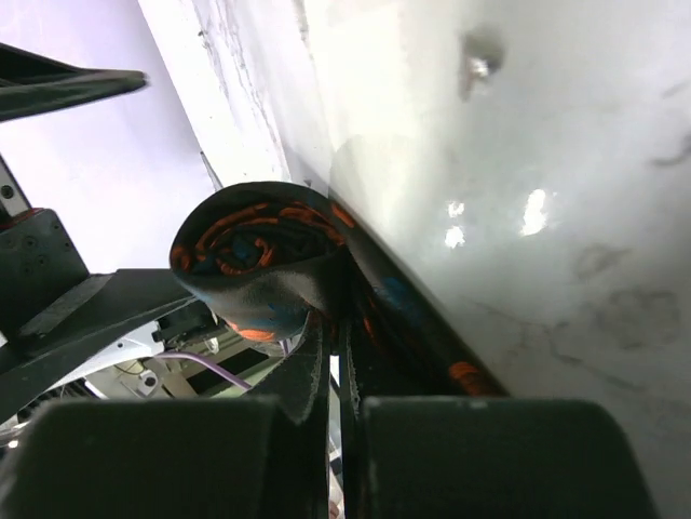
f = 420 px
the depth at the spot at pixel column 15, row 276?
Its depth is about 0.183 metres.

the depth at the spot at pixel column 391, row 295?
Its depth is about 0.102 metres.

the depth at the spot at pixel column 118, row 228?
Its depth is about 0.763 metres.

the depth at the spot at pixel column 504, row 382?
Its depth is about 0.080 metres.

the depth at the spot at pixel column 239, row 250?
Its depth is about 0.141 metres.

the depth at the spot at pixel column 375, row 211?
Its depth is about 0.103 metres.

